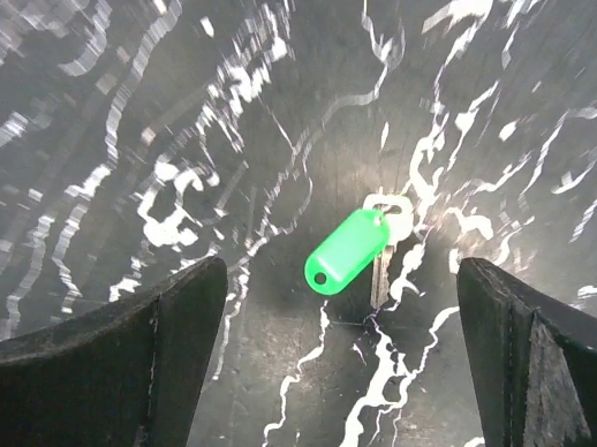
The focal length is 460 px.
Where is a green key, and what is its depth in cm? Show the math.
Pixel: (346, 252)
Edges: (312, 287), (384, 215)
Size in pixels = sqrt((384 - 312)^2 + (287 - 215)^2) = 102 px
True size: about 4.8 cm
Depth = focal length * true size / size in pixels = 460 * 4.8 / 102 = 21.6 cm
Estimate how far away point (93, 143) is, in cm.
22.1
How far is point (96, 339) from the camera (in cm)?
7.8
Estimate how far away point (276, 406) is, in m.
0.217
